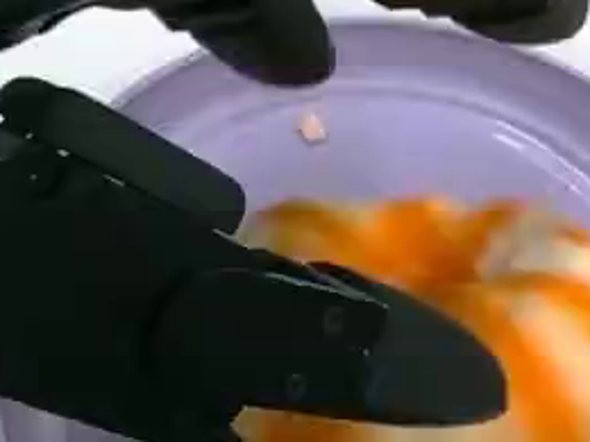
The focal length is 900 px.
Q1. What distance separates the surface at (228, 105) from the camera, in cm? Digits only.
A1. 27.6

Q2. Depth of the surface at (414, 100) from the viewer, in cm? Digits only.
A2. 27.7

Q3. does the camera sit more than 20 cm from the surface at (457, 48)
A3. Yep.

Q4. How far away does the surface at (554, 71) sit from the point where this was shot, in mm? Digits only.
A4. 265

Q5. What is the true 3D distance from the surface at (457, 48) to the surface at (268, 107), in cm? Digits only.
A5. 6.1

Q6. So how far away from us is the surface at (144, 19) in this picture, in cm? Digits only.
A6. 31.2

